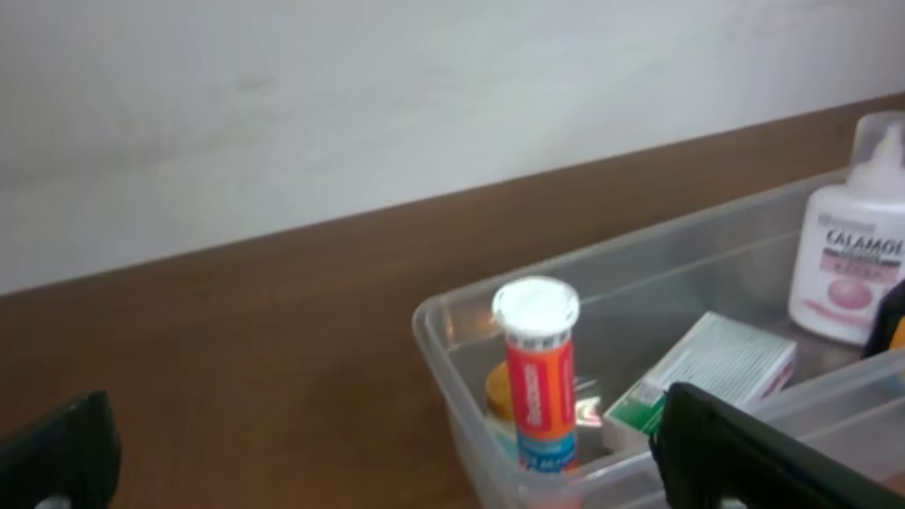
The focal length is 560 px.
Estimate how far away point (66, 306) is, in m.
0.585
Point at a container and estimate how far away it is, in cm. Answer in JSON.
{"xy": [707, 261], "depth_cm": 34.9}
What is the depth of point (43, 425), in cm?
7.8
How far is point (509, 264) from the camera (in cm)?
51.3
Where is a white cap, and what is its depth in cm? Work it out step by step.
Pixel: (535, 306)
Edge pixels: (493, 307), (578, 307)
Span in pixels = 578 − 493 = 85 px
Actual span ≈ 3.4 cm
Depth = focal length × actual span / span in pixels = 560 × 3.4 / 85 = 22.4 cm
